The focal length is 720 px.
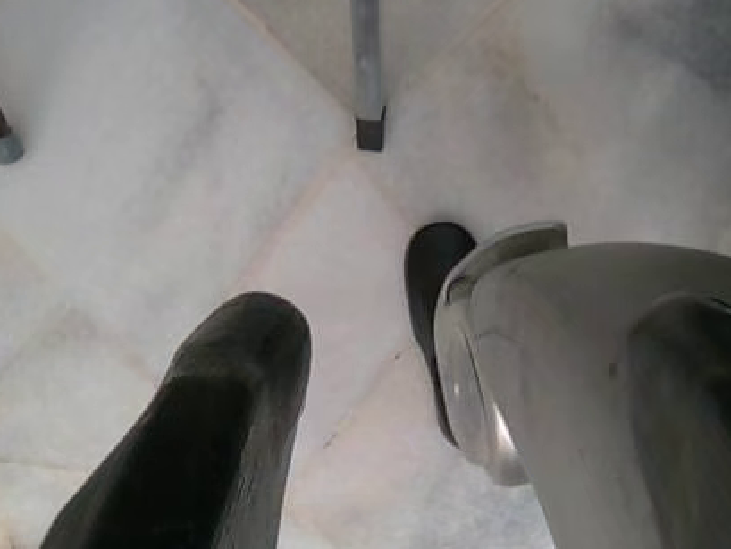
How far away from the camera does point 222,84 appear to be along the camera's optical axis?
616 millimetres

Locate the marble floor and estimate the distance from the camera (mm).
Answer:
(108,219), 629 mm

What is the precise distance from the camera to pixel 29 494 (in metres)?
0.652

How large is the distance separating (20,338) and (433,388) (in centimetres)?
36.3

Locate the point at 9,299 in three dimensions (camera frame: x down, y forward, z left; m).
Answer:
(0.022, 0.637, 0.307)

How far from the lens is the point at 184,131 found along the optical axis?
24.41 inches

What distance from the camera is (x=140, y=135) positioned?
62.3 cm

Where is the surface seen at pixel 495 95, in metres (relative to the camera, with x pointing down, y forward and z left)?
(-0.150, 0.603, -0.110)

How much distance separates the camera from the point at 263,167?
618 millimetres

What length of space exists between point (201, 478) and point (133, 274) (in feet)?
1.959

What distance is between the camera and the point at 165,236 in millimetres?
626

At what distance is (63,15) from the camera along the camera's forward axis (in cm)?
62.1

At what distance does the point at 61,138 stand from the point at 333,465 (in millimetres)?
364

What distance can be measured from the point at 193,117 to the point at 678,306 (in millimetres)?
569

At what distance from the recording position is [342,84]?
0.608 metres
